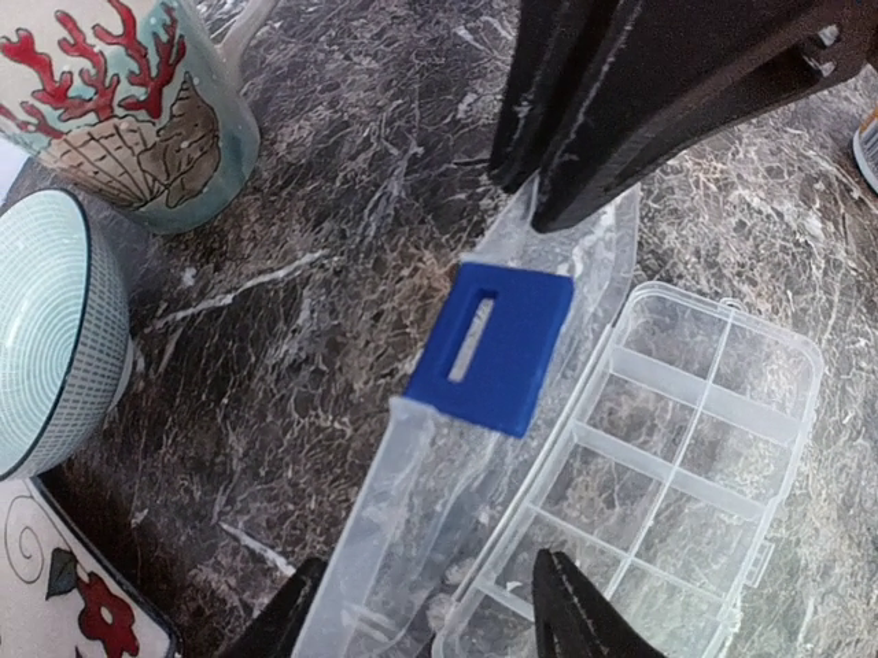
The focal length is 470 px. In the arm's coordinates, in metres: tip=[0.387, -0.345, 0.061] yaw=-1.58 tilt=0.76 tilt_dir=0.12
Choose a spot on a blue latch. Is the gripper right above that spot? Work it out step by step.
Blue latch: at (489, 390)
Spot straight below the gripper: (456, 553)
Error right in the image ≈ 0.013 m
Error up in the image ≈ 0.034 m
Image right, in the arm's axes = (cos(yaw), sin(yaw)) = (cos(-1.58), sin(-1.58)) = (-0.009, -1.000)
Image up, in the arm's axes = (-sin(yaw), cos(yaw)) = (1.000, -0.009)
Move = error right × image right + error up × image up = 0.013 × (-0.009, -1.000) + 0.034 × (1.000, -0.009) = (0.034, -0.013) m
Goal = tip + move = (0.387, -0.345) + (0.034, -0.013) = (0.421, -0.358) m
Length of the move = √(0.034² + (-0.013)²) = 0.036 m
Lined up (within 0.02 m)? 0.036 ≥ 0.02, so no
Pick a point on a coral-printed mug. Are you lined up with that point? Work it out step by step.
Coral-printed mug: at (120, 96)
Spot straight below the gripper: (456, 553)
Error right in the image ≈ -0.090 m
Error up in the image ≈ 0.126 m
Image right, in the arm's axes = (cos(yaw), sin(yaw)) = (cos(-1.58), sin(-1.58)) = (-0.009, -1.000)
Image up, in the arm's axes = (-sin(yaw), cos(yaw)) = (1.000, -0.009)
Move = error right × image right + error up × image up = -0.090 × (-0.009, -1.000) + 0.126 × (1.000, -0.009) = (0.127, 0.089) m
Goal = tip + move = (0.387, -0.345) + (0.127, 0.089) = (0.514, -0.256) m
Length of the move = √(0.127² + 0.089²) = 0.155 m
Lined up (within 0.02 m)? 0.155 ≥ 0.02, so no
